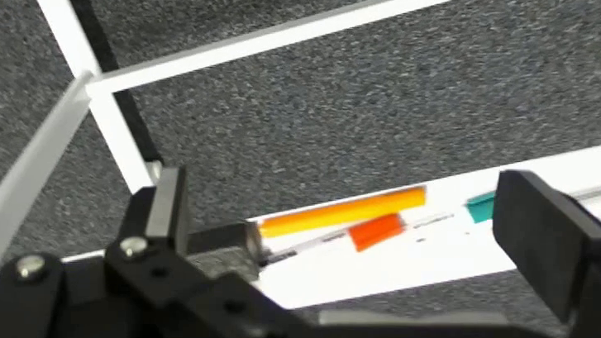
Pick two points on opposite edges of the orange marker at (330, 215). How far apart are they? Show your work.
Physical span ≈ 13.8 cm
Edge pixels: (259, 231), (424, 196)
Span in pixels = sqrt((424 - 259)^2 + (231 - 196)^2) = 169 px
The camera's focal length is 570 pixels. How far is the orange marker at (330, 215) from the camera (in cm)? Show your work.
Distance from the camera = focal length * physical span / span in pixels = 570 * 13.8 / 169 = 46.5 cm
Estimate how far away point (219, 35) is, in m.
1.242
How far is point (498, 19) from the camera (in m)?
1.192
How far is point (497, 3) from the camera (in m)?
1.177
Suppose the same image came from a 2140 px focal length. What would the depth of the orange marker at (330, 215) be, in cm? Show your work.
Distance from the camera = focal length * physical span / span in pixels = 2140 * 13.8 / 169 = 174.7 cm
